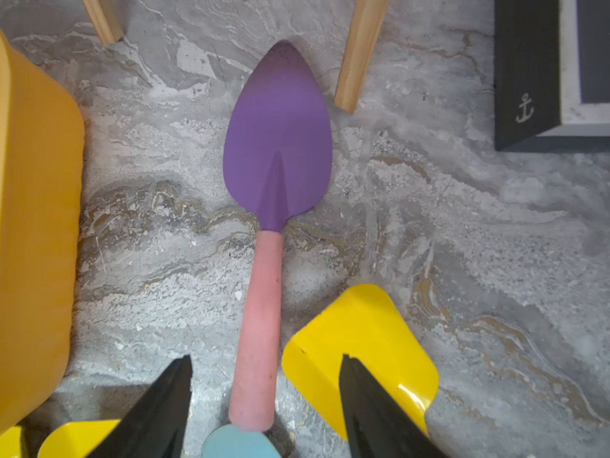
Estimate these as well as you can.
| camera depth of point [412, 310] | 0.179 metres |
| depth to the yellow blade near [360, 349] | 0.162 metres |
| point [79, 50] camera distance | 0.174 metres |
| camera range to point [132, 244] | 0.172 metres |
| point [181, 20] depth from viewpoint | 0.178 metres |
